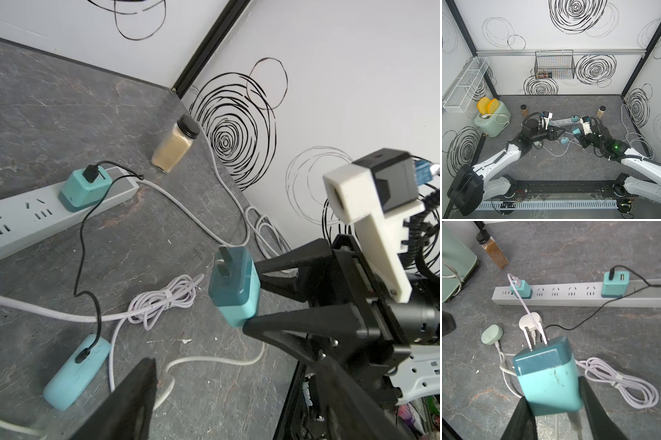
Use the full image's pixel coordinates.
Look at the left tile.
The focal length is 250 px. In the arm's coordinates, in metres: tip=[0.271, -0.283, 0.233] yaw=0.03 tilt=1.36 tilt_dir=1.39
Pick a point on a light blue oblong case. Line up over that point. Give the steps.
Light blue oblong case: at (76, 372)
Spot straight below the gripper: (51, 434)
Gap right in the picture ~ -0.008 m (as if seen from straight overhead; perspective puts the point's pixel right of the landing spot)
Gap up in the picture ~ 0.035 m
Picture right, in the arm's axes = (cos(yaw), sin(yaw)) = (cos(0.03), sin(0.03)) = (1.000, 0.030)
Picture up, in the arm's axes = (-sin(yaw), cos(yaw)) = (-0.030, 1.000)
Move = gap right * picture right + gap up * picture up = -0.008 * (1.000, 0.030) + 0.035 * (-0.030, 1.000) = (-0.009, 0.035) m
Goal = tip + move = (0.271, -0.283) + (-0.009, 0.035) = (0.262, -0.248) m
Length of the move = sqrt((-0.009)**2 + 0.035**2) = 0.036 m
Lined up already (within 0.02 m)? 0.036 >= 0.02, so no
